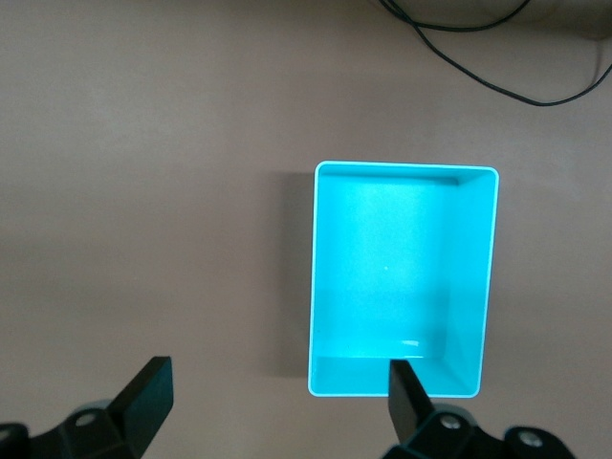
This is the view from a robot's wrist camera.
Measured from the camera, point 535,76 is 0.568 m away.
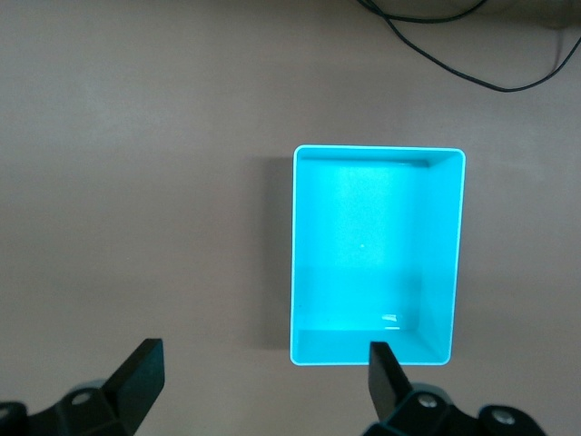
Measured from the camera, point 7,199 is 0.575 m away.
